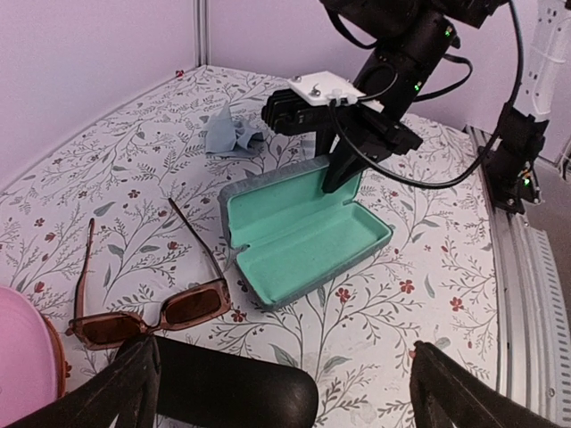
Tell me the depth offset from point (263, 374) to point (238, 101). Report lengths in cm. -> 38.9 cm.
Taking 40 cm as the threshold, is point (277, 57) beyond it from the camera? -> Yes.
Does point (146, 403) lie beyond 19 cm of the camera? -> No.
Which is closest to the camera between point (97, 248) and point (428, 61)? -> Point (428, 61).
